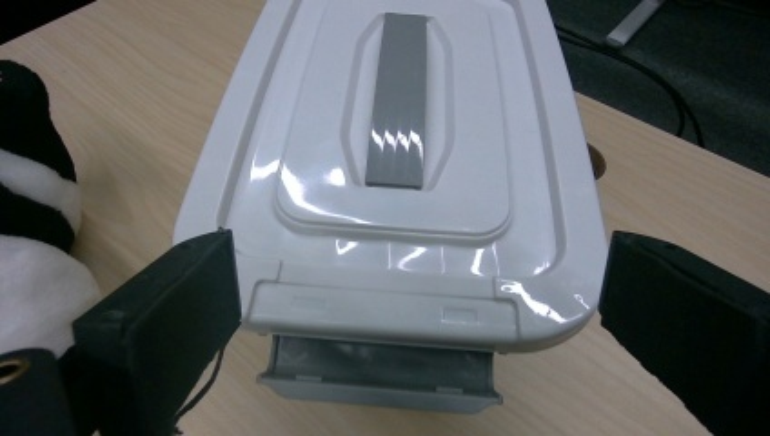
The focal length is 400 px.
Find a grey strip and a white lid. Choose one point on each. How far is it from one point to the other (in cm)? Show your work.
Grey strip: at (396, 109), depth ≈ 18.3 cm
White lid: at (400, 171), depth ≈ 16.6 cm
Gap across the image ≈ 3.1 cm
Depth gap = 18.3 - 16.6 = 1.7 cm
Straight-line distance = √(gap across the image² + depth gap²) = √(3.1² + 1.7²) = 3.5 cm
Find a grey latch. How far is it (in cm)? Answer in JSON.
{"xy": [382, 373], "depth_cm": 15.2}
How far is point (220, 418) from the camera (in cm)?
23.7
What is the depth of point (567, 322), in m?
0.134
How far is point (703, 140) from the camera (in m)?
1.210
